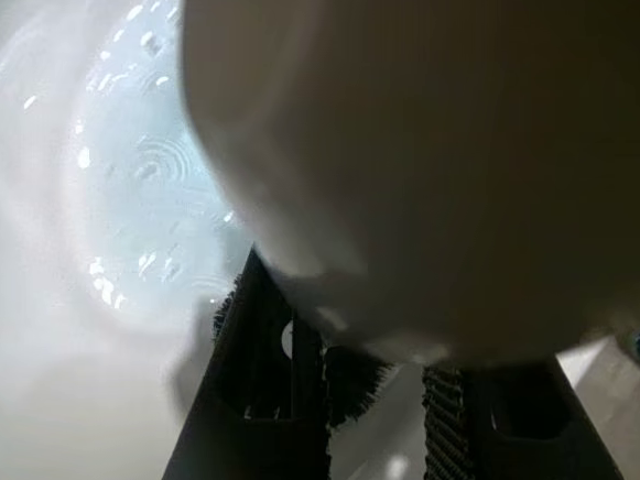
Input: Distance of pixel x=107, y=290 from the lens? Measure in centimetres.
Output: I'd estimate 42.7 centimeters.
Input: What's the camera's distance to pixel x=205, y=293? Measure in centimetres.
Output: 43.9 centimeters, roughly.
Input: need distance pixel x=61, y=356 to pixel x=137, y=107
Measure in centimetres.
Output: About 15.2 centimeters.
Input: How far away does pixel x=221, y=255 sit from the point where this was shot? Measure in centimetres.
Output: Close to 44.7 centimeters.
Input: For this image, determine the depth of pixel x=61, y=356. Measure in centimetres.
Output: Approximately 40.4 centimeters.
